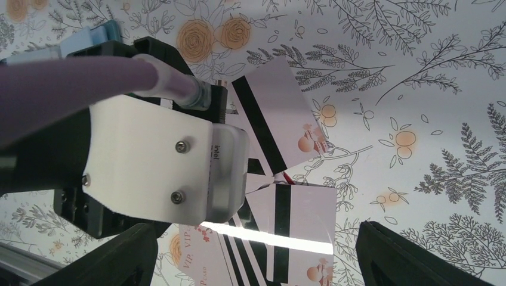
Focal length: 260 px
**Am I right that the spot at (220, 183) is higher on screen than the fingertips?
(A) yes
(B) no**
A

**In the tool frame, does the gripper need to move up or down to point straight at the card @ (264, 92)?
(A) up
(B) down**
A

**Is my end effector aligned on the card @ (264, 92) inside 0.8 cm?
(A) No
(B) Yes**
A

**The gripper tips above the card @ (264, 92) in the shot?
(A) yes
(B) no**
B

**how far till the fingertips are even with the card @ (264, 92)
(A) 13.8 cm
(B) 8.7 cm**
A

